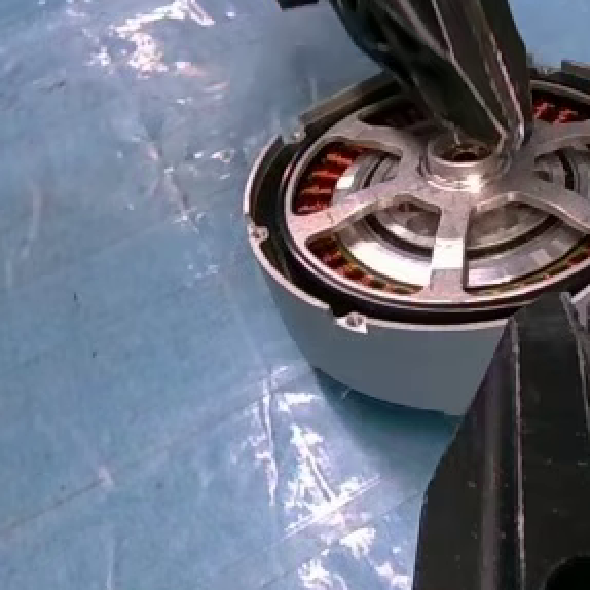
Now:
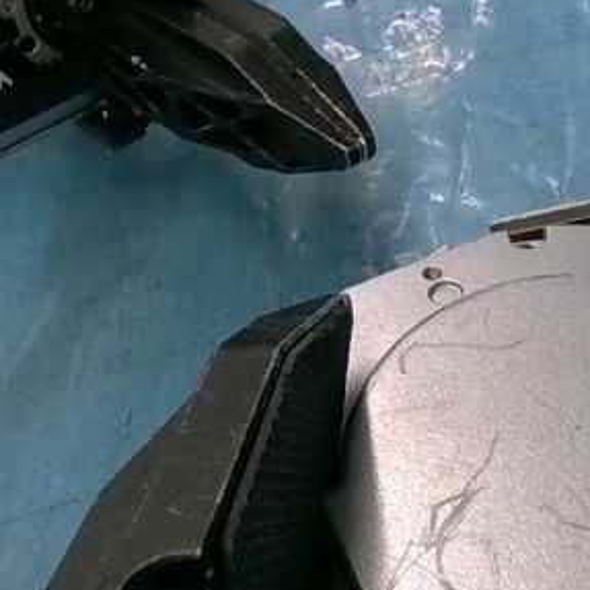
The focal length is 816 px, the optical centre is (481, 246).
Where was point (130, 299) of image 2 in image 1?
[48, 220]
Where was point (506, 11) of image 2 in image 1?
out of view
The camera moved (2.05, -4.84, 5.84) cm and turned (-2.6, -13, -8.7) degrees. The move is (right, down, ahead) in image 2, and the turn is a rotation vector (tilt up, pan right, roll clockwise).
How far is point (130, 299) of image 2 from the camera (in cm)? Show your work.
Same point in image 1: (48, 220)
Lens distortion: small
Corrected for the turn = (48, 220) rotated by (2.6, 13, 8.7) degrees = (272, 140)
Parallax in y = 140 − 299 = -159 px
Pixels from centre = 140 − 246 = -106 px
Depth = (focal length × move down − pixels from centre × move ahead) / parallax = (816 × (-4.84) − (-106) × 5.84) / (-159) = (-3949.44 − (-619.04)) / (-159) = -3330.4 / (-159) = 20.9 cm
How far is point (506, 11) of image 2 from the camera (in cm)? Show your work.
Same point in image 1: out of view, so can't triangulate
Depth by eye ≈ 27.4 cm
